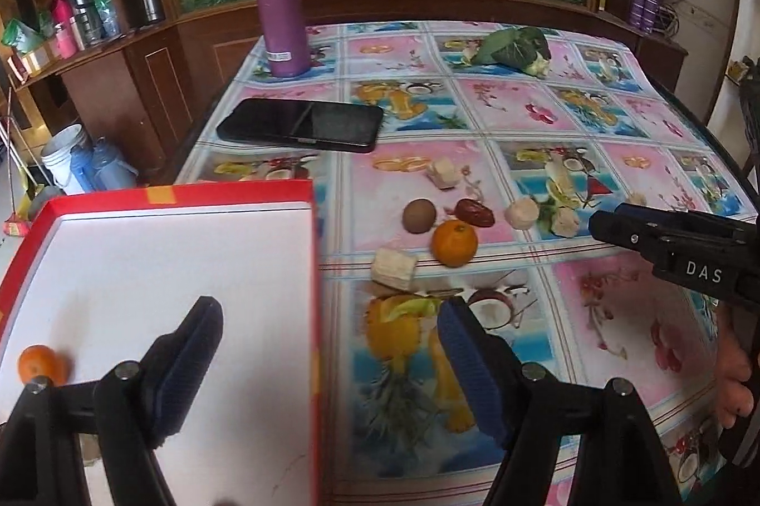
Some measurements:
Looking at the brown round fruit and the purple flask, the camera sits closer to the brown round fruit.
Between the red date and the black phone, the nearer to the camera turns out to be the red date.
